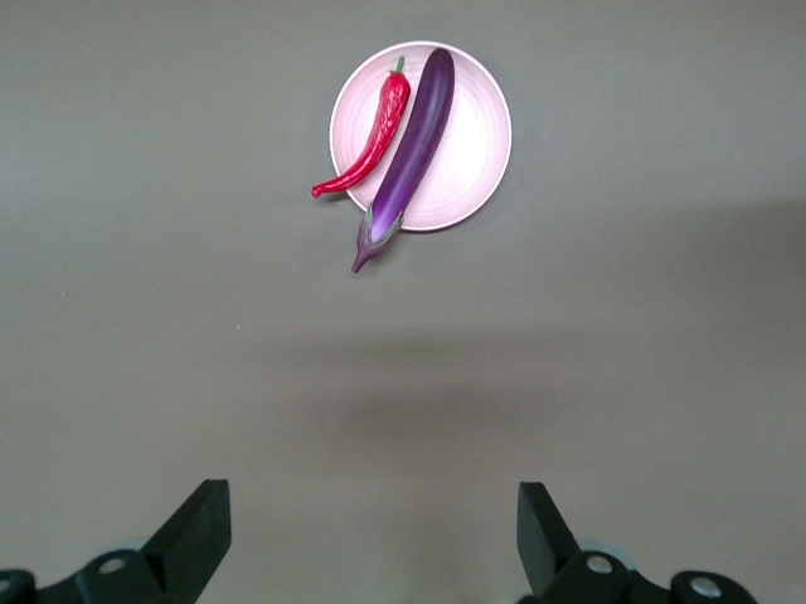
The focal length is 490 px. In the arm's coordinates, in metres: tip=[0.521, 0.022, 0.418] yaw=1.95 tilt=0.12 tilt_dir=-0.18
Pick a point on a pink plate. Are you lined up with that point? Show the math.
Pink plate: at (466, 173)
Spot straight below the gripper: (421, 291)
Error right in the picture ≈ 0.054 m
Error up in the picture ≈ 0.135 m
Picture right, in the arm's axes = (cos(yaw), sin(yaw)) = (cos(1.95), sin(1.95)) = (-0.370, 0.929)
Picture up, in the arm's axes = (-sin(yaw), cos(yaw)) = (-0.929, -0.370)
Move = error right × picture right + error up × picture up = 0.054 × (-0.370, 0.929) + 0.135 × (-0.929, -0.370) = (-0.145, 0.000) m
Target = tip + move = (0.521, 0.022) + (-0.145, 0.000) = (0.376, 0.022) m
Length of the move = √((-0.145)² + 0.000²) = 0.145 m
Lined up (within 0.02 m)? 0.145 ≥ 0.02, so no
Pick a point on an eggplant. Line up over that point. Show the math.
Eggplant: at (421, 139)
Spot straight below the gripper: (421, 291)
Error right in the picture ≈ 0.004 m
Error up in the picture ≈ 0.167 m
Picture right, in the arm's axes = (cos(yaw), sin(yaw)) = (cos(1.95), sin(1.95)) = (-0.370, 0.929)
Picture up, in the arm's axes = (-sin(yaw), cos(yaw)) = (-0.929, -0.370)
Move = error right × picture right + error up × picture up = 0.004 × (-0.370, 0.929) + 0.167 × (-0.929, -0.370) = (-0.157, -0.058) m
Target = tip + move = (0.521, 0.022) + (-0.157, -0.058) = (0.364, -0.036) m
Length of the move = √((-0.157)² + (-0.058)²) = 0.167 m
Lined up before moving (within 0.02 m)? 0.167 ≥ 0.02, so no
